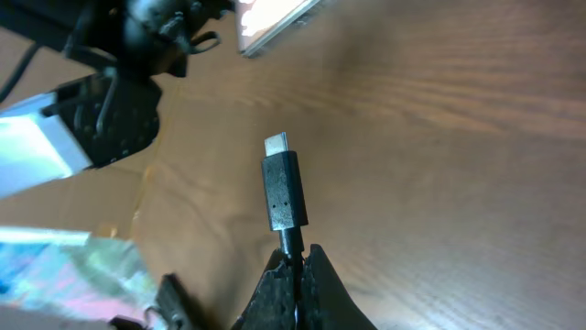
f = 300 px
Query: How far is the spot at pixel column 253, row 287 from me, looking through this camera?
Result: Roughly 17 in
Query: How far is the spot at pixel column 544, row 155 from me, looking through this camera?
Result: Roughly 9 in
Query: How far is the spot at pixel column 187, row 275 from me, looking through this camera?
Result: Roughly 23 in
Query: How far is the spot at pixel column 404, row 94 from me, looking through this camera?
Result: Roughly 13 in
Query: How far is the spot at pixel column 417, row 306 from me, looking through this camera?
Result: Roughly 11 in
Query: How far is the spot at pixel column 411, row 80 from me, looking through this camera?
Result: Roughly 13 in
